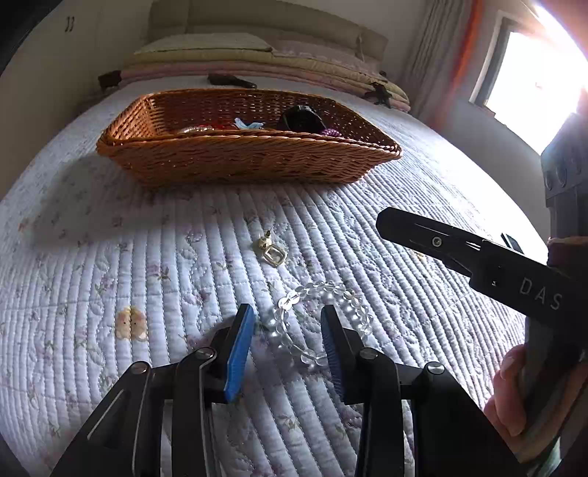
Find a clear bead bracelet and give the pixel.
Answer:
(308, 356)

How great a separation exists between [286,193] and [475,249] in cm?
16.7

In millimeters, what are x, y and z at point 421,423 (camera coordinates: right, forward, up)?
(42, 47, -55)

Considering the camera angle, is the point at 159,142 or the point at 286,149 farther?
the point at 286,149

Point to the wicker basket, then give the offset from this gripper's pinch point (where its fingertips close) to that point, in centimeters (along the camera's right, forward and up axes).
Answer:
(243, 158), offset (-3.7, 3.8, 10.9)

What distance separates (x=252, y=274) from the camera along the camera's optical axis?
0.145 m

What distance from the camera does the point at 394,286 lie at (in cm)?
16.3

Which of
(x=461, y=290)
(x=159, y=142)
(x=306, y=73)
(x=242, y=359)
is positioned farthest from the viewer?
(x=306, y=73)

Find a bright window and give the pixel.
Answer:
(532, 66)

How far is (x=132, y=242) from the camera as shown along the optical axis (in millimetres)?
137

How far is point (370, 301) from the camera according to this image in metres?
0.151

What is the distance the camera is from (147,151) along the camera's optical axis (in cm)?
11.9

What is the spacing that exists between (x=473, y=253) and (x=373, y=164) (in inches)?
6.56

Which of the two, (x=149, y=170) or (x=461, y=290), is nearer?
(x=149, y=170)

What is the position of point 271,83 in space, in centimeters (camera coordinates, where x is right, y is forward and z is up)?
(-7.3, 72.5, 67.5)

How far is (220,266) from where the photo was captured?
0.143m

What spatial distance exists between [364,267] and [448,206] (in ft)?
0.804

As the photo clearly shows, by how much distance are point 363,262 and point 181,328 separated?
13.8 centimetres

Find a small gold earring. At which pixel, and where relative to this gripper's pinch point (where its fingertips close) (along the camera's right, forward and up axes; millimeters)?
[272,251], offset (-12, 31, 34)

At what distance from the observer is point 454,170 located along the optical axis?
48.5 centimetres

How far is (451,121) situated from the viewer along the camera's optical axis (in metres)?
1.331
